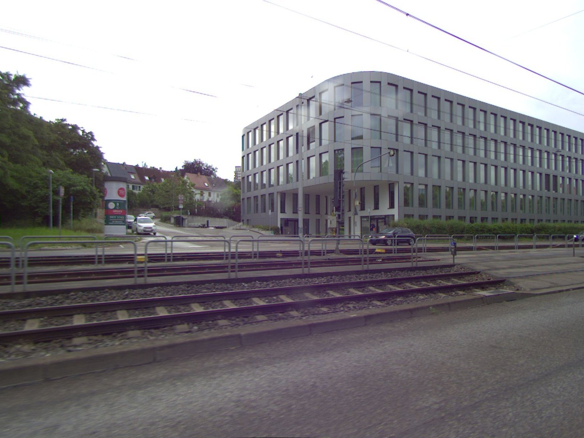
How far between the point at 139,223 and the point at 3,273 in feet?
76.7

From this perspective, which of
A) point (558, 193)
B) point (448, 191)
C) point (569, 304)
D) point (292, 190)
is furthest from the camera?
point (558, 193)

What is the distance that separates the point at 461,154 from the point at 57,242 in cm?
4606

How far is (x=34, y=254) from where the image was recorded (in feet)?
42.5

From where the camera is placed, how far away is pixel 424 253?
1688 cm

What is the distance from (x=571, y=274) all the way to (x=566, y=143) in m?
68.4

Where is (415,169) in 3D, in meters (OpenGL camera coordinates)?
(14.35, 5.60, -42.77)

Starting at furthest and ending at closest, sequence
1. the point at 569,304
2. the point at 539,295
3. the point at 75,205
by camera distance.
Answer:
the point at 75,205, the point at 539,295, the point at 569,304

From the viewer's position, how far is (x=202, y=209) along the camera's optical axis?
2937 inches

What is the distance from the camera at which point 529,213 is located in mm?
57135

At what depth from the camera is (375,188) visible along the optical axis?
50.3 meters

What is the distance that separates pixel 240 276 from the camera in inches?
344

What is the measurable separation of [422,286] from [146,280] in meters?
6.18

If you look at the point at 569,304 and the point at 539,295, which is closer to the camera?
the point at 569,304

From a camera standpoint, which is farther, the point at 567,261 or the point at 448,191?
the point at 448,191

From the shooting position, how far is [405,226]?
115 ft

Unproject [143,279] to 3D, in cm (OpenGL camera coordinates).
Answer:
(-321, -125, -760)

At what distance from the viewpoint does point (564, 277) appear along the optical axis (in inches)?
395

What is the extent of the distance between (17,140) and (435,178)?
4312 centimetres

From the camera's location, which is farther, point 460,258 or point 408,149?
point 408,149

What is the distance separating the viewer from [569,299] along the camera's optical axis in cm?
745

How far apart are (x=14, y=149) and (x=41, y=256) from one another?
25.7m

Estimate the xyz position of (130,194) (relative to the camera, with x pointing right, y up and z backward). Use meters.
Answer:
(-32.29, 4.75, -70.29)
